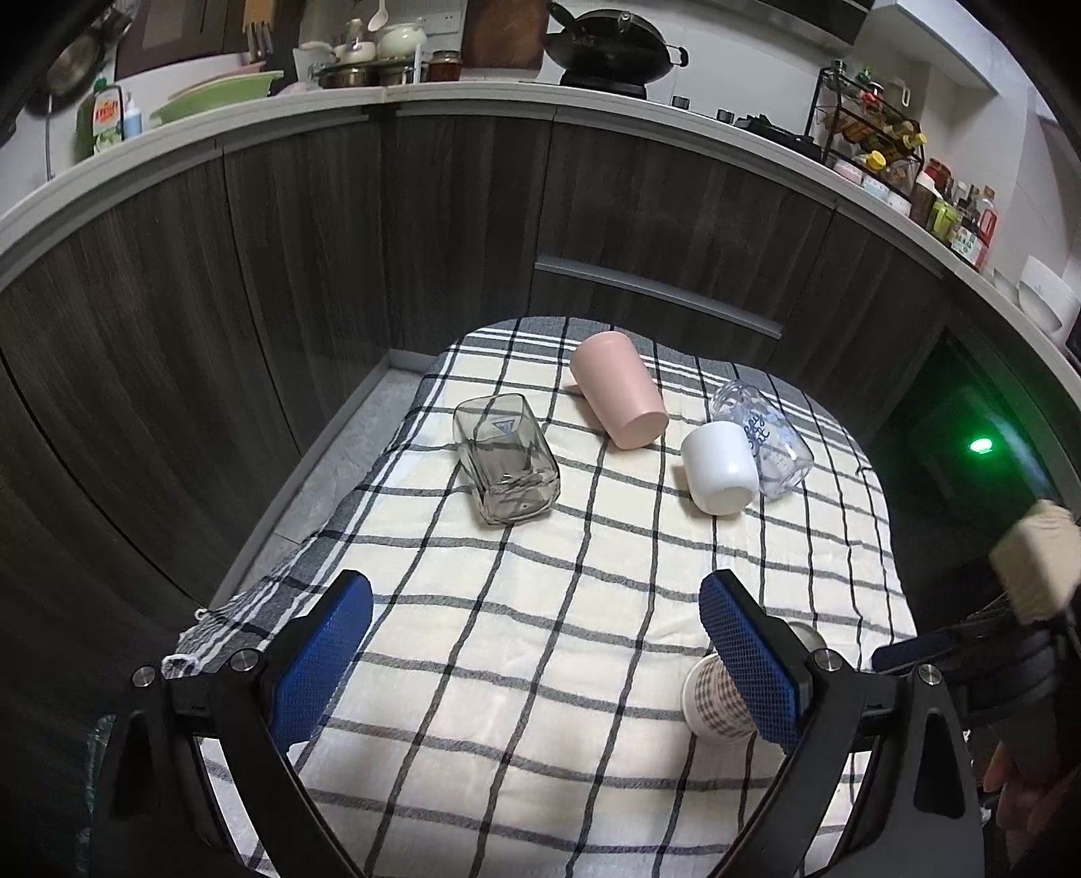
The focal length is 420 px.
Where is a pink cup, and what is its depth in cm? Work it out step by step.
Pixel: (613, 379)
Endpoints: (588, 337), (651, 441)
Apparent span = sqrt((651 - 588)^2 + (441 - 337)^2) = 122 px
Real span: about 12.2 cm
Distance = focal length * real span / apparent span = 420 * 12.2 / 122 = 42.0 cm
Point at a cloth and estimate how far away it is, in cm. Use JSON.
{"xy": [505, 727], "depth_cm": 22.5}
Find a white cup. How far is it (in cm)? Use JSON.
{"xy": [718, 461], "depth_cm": 33.4}
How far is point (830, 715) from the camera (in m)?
0.048
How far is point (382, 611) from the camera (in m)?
0.264
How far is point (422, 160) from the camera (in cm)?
70.9
